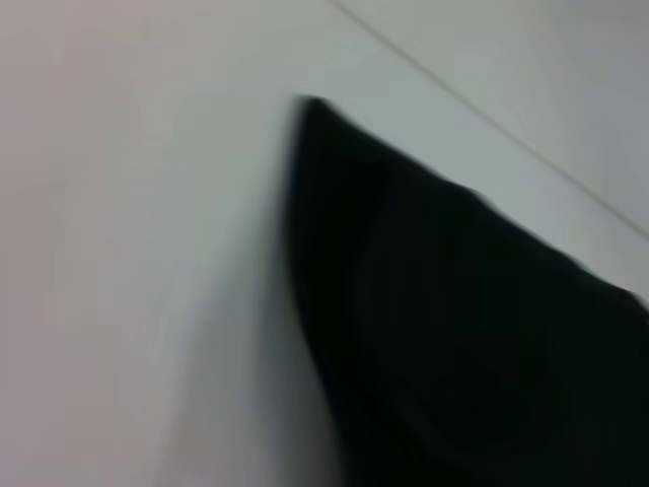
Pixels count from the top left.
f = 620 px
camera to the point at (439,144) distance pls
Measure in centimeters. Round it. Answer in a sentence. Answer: From the lens, the point at (439,144) is about 37 cm away.
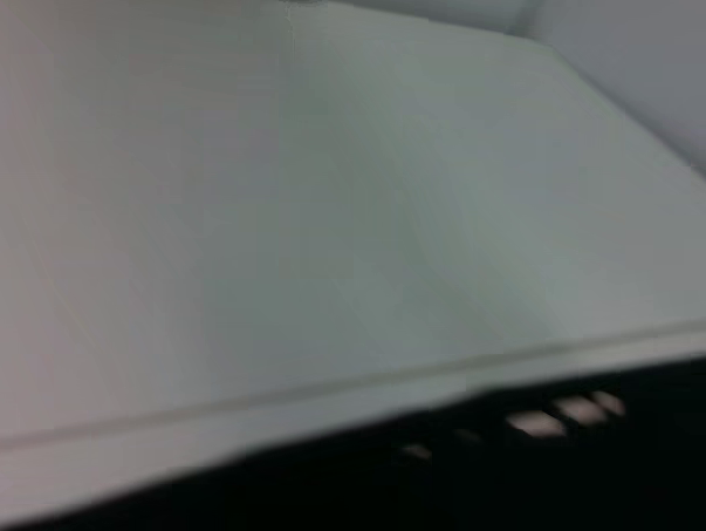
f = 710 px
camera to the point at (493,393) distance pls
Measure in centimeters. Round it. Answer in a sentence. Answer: From the lens, the point at (493,393) is about 45 cm away.
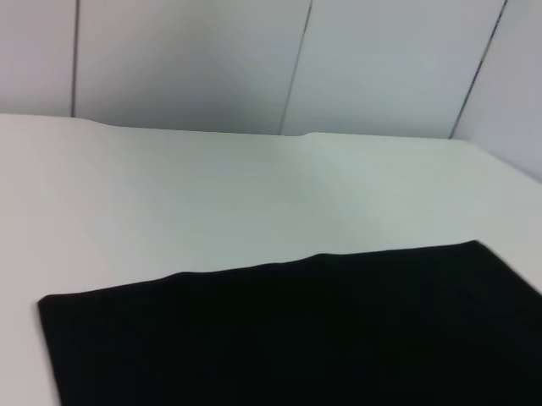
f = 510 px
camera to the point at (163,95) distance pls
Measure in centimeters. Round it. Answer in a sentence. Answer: From the lens, the point at (163,95) is about 82 cm away.
